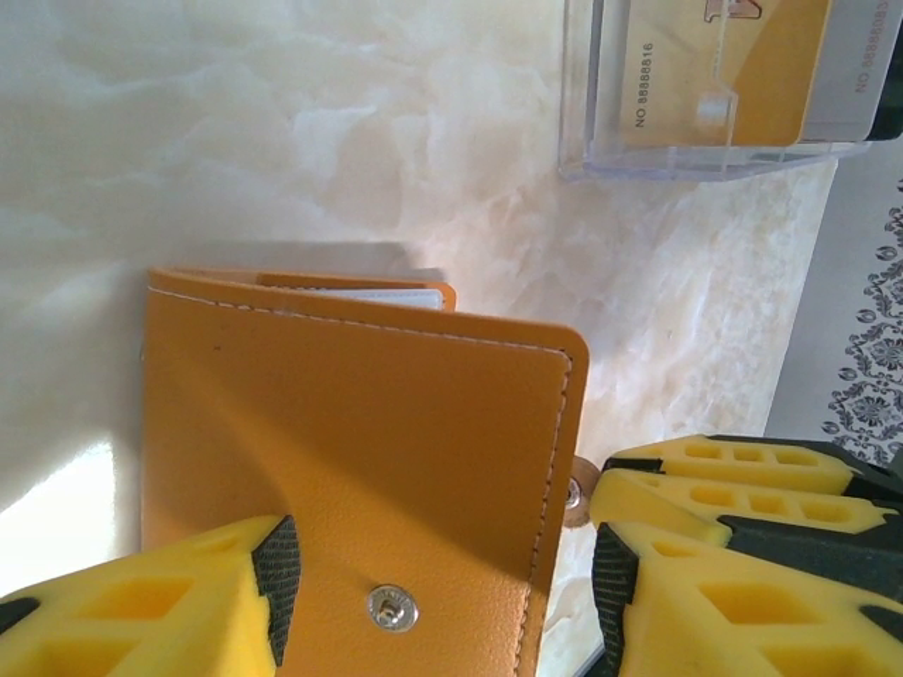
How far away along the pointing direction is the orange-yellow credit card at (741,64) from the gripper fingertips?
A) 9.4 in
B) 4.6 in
B
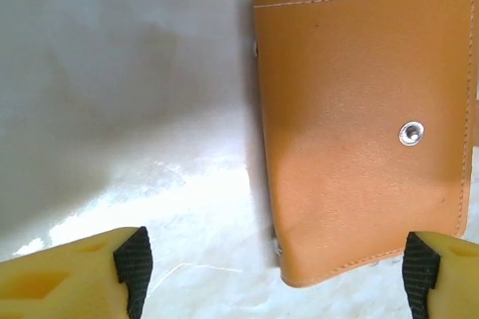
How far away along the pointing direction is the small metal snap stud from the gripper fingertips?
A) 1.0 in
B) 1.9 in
B
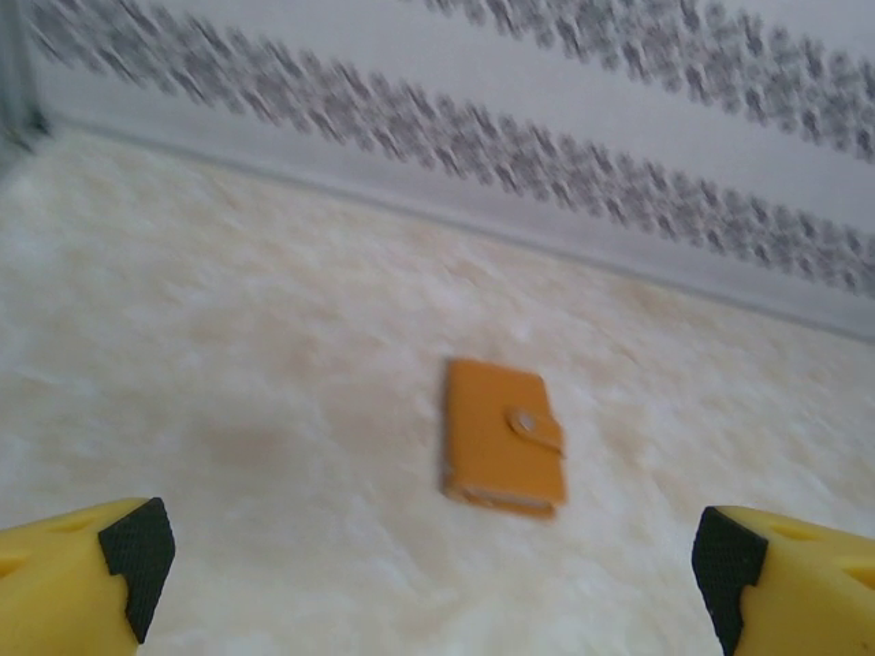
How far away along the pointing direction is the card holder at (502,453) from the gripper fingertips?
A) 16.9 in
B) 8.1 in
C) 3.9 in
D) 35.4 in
B
